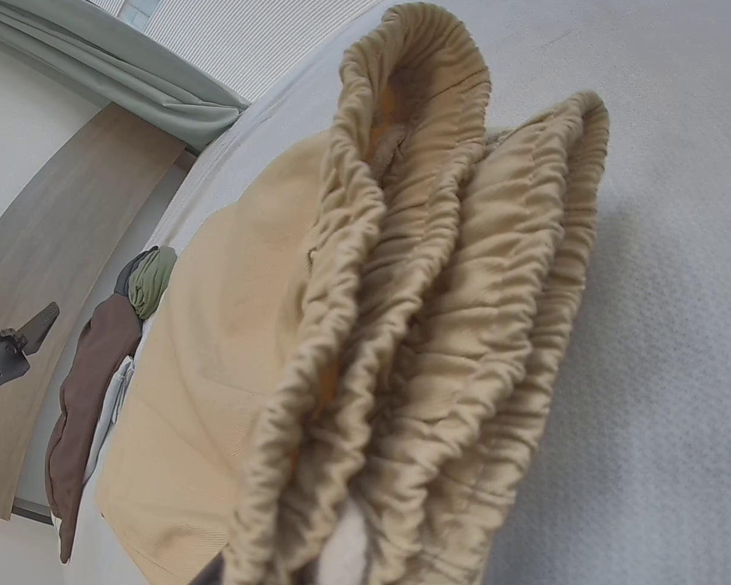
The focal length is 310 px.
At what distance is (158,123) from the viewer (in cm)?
99.9

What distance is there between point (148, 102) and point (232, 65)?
1.150 feet

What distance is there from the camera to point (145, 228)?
0.954 m

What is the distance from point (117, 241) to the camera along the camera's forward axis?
85.7cm

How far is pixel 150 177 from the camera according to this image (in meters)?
1.016

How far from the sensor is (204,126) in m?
1.053

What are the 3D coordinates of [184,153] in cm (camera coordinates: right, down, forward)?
(-76.3, -63.7, 118.5)

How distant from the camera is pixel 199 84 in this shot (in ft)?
3.205

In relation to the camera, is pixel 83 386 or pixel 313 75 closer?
pixel 83 386

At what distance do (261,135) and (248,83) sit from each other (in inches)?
35.58

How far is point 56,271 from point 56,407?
0.411 metres

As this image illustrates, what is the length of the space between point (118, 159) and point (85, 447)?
3.673 ft

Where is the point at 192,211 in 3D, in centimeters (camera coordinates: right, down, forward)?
(-32.3, -16.4, 53.5)

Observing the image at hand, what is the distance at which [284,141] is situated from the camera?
12.99 inches

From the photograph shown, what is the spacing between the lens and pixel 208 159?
2.665 feet

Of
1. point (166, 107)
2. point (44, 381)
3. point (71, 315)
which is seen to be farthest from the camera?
point (166, 107)

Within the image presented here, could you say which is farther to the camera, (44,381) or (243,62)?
(243,62)

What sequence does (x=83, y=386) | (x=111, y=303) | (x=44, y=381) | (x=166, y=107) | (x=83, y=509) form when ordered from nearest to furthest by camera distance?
(x=83, y=509) → (x=83, y=386) → (x=111, y=303) → (x=44, y=381) → (x=166, y=107)

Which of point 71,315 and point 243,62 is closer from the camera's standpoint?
point 71,315

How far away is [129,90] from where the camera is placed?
0.887m

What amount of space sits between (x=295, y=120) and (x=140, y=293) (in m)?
0.327

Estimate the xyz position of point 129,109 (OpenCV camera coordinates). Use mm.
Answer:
(-868, -750, 921)

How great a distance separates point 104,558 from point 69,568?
21.8 cm
